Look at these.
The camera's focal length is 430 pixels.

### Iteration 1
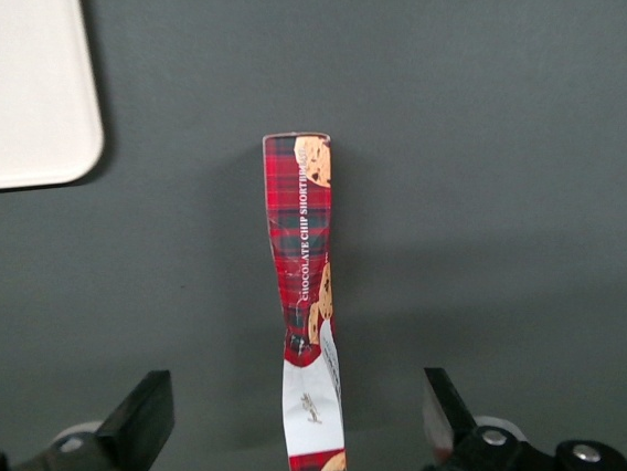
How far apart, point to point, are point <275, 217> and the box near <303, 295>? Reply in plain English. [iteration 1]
Point <275, 217> and the box near <303, 295> sit about 50 mm from each other.
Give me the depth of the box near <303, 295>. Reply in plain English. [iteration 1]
Along the camera's viewing axis, the box near <303, 295> is 263 mm out.

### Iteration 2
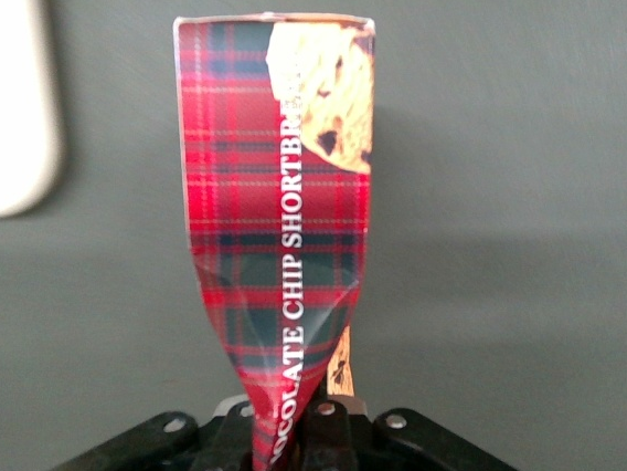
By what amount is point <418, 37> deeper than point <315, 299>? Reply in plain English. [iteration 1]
Relative to the camera, point <418, 37> is deeper than point <315, 299> by 61 mm.
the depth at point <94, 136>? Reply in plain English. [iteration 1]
The distance from the camera to point <94, 136> is 319 mm.

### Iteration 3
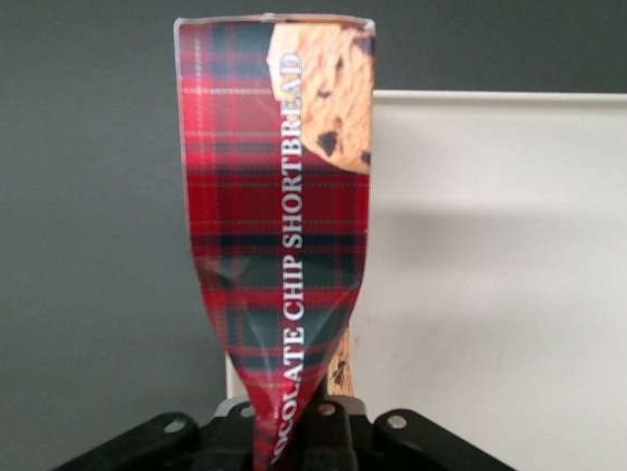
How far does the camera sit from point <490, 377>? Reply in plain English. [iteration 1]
The z-distance from the camera to point <490, 377> is 388 mm.
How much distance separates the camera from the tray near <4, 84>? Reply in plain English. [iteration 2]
The depth at the tray near <4, 84> is 179 mm.

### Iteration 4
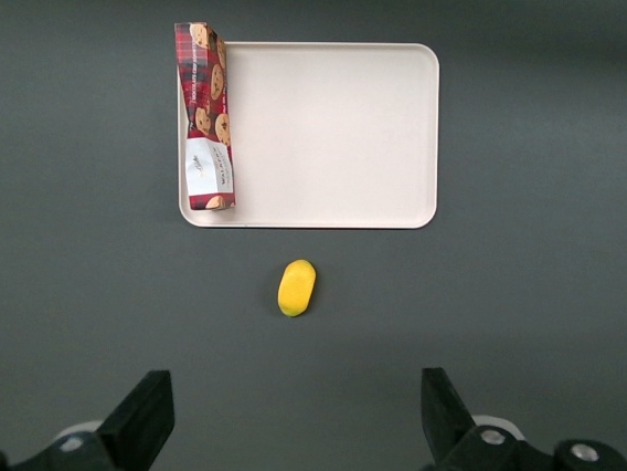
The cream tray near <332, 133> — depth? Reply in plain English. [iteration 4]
By my estimate, the cream tray near <332, 133> is 624 mm from the camera.
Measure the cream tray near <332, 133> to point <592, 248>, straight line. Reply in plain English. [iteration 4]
The cream tray near <332, 133> and point <592, 248> are 424 mm apart.
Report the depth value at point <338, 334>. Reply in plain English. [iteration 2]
From the lens, point <338, 334> is about 89 mm away.
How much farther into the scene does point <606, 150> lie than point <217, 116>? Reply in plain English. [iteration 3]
The extra depth of point <606, 150> over point <217, 116> is 135 mm.
